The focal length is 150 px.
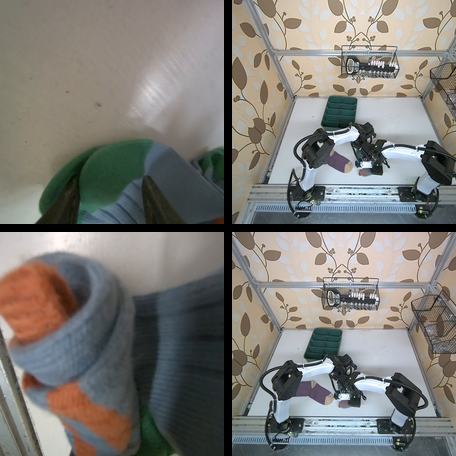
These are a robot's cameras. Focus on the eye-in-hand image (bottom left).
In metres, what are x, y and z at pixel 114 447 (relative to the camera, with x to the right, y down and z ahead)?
(0.001, 0.042, 0.065)

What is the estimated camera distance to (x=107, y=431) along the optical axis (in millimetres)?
61

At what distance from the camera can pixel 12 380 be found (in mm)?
100

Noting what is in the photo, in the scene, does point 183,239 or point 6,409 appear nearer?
point 183,239

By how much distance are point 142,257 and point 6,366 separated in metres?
0.103

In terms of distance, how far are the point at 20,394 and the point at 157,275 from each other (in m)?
0.117

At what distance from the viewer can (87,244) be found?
0.213 feet

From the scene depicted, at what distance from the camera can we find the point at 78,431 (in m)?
0.060

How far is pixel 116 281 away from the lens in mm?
69

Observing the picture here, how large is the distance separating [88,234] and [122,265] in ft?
0.061

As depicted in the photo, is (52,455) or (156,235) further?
(52,455)

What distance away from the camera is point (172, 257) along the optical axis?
0.212ft

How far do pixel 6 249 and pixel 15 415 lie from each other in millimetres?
111

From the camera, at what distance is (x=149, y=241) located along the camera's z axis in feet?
0.207

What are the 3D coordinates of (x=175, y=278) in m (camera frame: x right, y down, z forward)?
(0.026, -0.026, 0.067)

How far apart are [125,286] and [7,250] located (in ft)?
0.197

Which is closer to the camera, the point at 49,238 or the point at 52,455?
the point at 49,238

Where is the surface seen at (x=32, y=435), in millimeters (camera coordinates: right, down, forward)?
(-72, 77, 124)

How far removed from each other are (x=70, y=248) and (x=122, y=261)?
24mm

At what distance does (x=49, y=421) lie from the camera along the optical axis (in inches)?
4.41

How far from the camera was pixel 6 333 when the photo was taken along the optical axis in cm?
8.6
